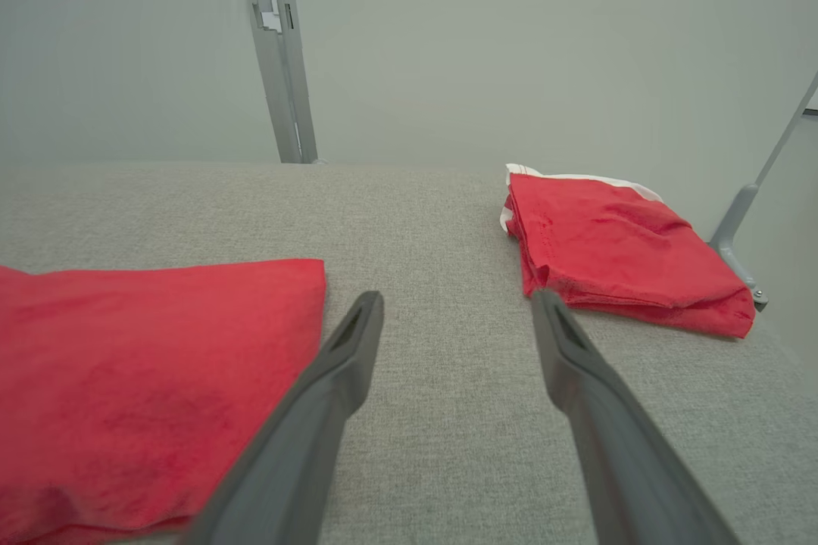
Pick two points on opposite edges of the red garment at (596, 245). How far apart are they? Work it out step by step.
Real size ≈ 17.2 cm
Edge pixels: (508, 228), (733, 273)
Size in pixels = sqrt((733 - 508)^2 + (273 - 228)^2) = 229 px
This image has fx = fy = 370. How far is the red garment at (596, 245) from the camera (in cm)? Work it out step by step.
Depth = focal length * real size / size in pixels = 370 * 17.2 / 229 = 27.8 cm
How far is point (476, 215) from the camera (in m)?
0.348
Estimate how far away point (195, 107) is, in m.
0.603
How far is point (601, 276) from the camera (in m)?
0.258
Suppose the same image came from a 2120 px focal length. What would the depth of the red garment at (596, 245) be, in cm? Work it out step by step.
Depth = focal length * real size / size in pixels = 2120 * 17.2 / 229 = 159.2 cm
